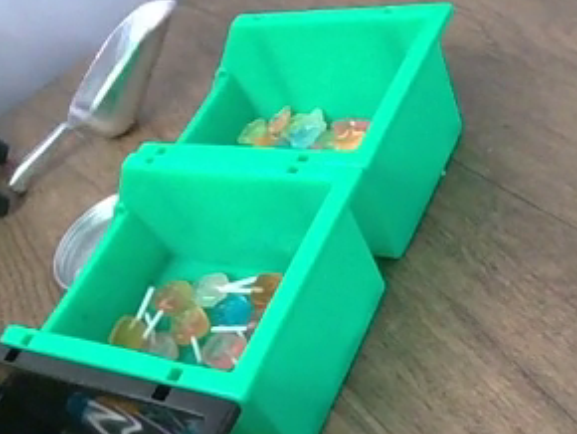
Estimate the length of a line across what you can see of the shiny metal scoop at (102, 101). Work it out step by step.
Real span ~ 4.8 cm
Edges: (80, 86), (134, 124)
Span in pixels = sqrt((134 - 80)**2 + (124 - 86)**2) = 66 px
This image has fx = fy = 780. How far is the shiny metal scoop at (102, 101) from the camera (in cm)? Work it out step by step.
Distance = focal length * real span / span in pixels = 780 * 4.8 / 66 = 56.7 cm
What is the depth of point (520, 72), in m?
0.473
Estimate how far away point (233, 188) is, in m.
0.382
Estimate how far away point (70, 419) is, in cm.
39.7
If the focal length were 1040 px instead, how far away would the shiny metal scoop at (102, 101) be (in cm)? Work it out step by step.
Distance = focal length * real span / span in pixels = 1040 * 4.8 / 66 = 75.6 cm
